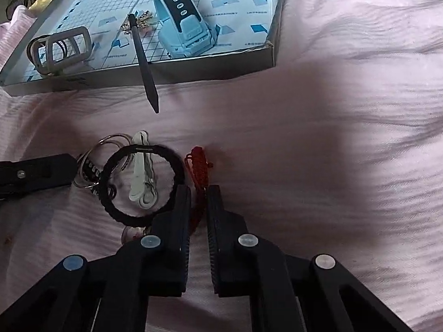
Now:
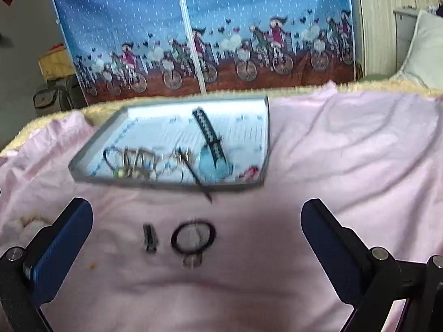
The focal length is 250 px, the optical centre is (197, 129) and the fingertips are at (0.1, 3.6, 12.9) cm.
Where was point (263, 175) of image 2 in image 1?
[275, 40]
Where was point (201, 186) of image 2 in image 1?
[157, 69]
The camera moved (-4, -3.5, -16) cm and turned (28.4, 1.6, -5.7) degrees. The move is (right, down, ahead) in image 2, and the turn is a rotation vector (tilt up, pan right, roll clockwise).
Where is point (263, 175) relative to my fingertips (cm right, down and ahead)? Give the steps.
In image 1: (275, 40)
Lens distortion: too large to triangulate
Estimated depth ≈ 31.9 cm
Right of the camera ≈ 8.8 cm
Down from the camera ≈ 6.2 cm
Offset = (right, down, depth) − fingertips = (8.8, 6.2, 31.9) − (0.1, 3.6, 12.9) = (8.7, 2.6, 19.0) cm
Between the fingers? no
